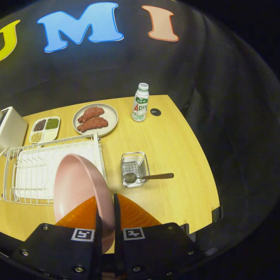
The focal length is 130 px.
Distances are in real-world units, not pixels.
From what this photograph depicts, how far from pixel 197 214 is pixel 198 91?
29.75 inches

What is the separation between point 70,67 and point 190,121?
0.845 meters

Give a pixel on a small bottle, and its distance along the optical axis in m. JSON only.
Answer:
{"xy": [140, 102], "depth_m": 0.436}

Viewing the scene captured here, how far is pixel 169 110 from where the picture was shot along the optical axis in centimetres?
60.9

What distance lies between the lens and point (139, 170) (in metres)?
0.395

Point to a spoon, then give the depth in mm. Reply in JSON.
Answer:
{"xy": [146, 177], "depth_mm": 313}

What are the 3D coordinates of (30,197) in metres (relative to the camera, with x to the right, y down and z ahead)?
(-0.366, 0.236, 0.273)

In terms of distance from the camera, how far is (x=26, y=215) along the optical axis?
0.227 meters

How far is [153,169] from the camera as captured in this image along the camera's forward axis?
41.7cm

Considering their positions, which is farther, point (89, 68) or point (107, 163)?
point (89, 68)

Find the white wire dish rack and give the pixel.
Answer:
[31, 171]

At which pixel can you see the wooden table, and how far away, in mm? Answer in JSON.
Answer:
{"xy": [175, 155], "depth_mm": 462}

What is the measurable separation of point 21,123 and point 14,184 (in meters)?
0.332

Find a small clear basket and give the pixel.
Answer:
(134, 168)

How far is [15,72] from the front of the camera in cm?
27.0

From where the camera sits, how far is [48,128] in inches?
17.44

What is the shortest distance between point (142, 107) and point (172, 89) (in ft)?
1.173

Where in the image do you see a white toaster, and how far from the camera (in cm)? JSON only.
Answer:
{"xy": [6, 128], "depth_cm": 28.1}

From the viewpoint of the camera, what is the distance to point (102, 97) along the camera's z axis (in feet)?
2.000

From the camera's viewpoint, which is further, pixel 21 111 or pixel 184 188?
pixel 21 111

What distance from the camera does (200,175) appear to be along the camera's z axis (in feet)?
1.401

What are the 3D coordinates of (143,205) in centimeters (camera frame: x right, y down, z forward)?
(2.4, 22.7, 34.0)
